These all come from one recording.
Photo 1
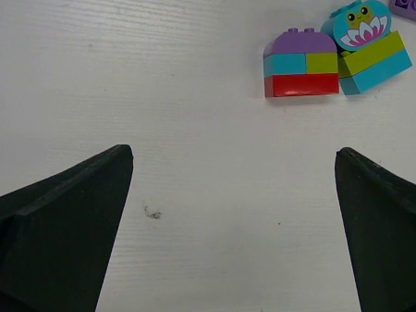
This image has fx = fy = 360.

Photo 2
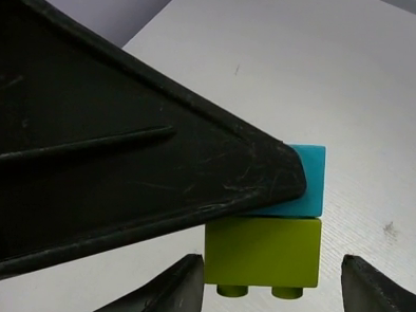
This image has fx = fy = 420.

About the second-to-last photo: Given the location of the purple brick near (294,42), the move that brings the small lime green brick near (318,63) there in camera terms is 2.2 centimeters to the left, 1.8 centimeters up and 0.4 centimeters back.
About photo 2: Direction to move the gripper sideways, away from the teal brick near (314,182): left.
